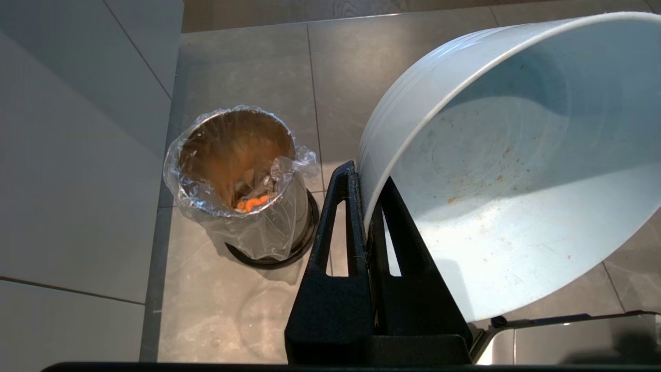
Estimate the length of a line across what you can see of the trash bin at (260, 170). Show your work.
Physical span ≈ 21.0 cm
Endpoints: (207, 234), (292, 134)
Span in the image = √((292 − 207)² + (234 − 134)²) = 131 px
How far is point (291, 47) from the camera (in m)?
1.019
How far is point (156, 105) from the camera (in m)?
0.745
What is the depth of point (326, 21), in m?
1.066
